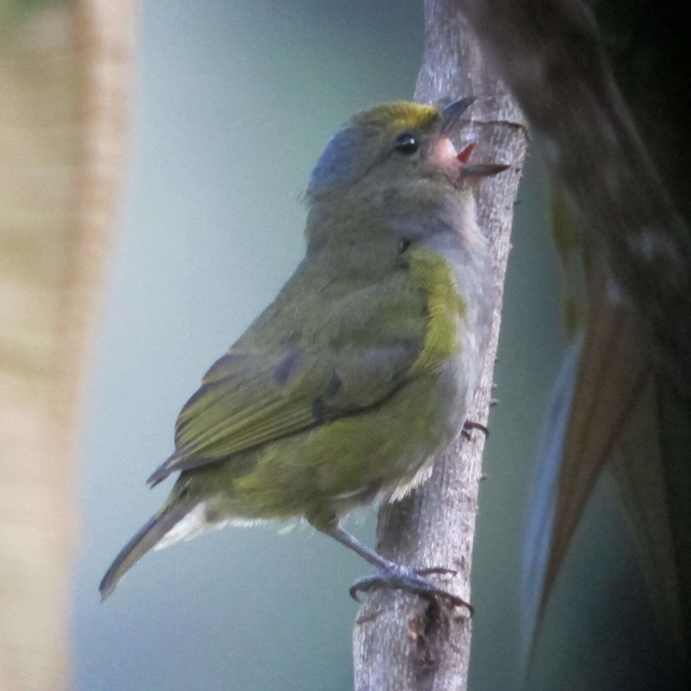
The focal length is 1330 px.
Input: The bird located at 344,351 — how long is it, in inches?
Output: Probably 4.1 in.
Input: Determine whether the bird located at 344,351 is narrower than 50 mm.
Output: yes
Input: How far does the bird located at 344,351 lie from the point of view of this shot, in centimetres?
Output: Roughly 22.1 cm from the viewpoint.
